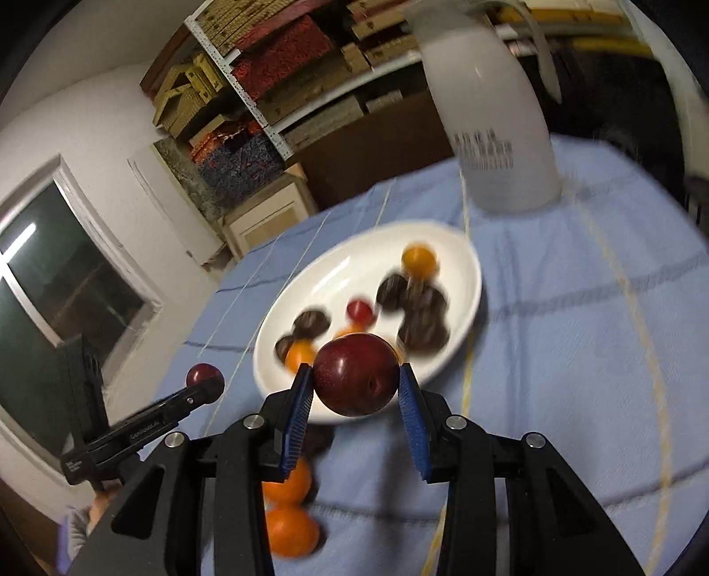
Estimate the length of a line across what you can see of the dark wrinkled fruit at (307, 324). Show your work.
Physical size ≈ 4.3 cm
Opposite edges: (293, 324), (329, 324)
Size in the image = 329 − 293 = 36 px
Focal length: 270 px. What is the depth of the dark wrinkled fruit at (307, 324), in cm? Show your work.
Distance = focal length × physical size ÷ size in the image = 270 × 4.3 ÷ 36 = 32.2 cm
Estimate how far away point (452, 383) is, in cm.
19.7
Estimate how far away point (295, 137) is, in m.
1.096
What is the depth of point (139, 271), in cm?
107.1
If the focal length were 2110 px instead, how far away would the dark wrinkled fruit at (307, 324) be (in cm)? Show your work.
Distance = focal length × physical size ÷ size in the image = 2110 × 4.3 ÷ 36 = 252.0 cm
